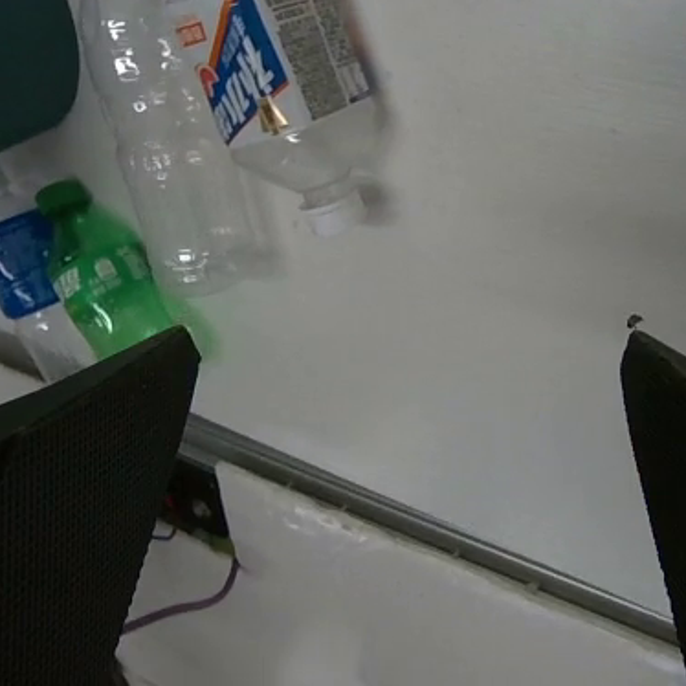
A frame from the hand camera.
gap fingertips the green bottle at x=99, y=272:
40.3 cm
